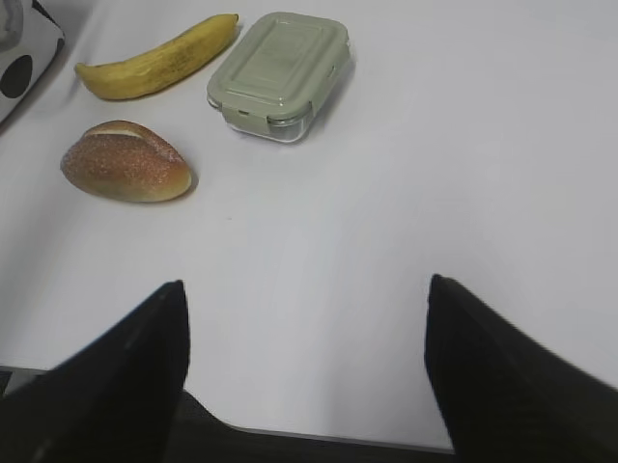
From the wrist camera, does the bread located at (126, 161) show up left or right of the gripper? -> left
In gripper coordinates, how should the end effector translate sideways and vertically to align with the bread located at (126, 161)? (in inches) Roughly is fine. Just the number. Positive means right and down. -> [-6, 2]
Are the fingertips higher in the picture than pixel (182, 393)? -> yep
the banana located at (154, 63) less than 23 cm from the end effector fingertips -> nope
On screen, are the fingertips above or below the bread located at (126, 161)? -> below
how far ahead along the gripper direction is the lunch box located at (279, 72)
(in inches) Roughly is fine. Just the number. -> 14
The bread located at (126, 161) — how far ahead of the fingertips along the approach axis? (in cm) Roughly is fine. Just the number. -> 28
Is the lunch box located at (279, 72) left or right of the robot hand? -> left
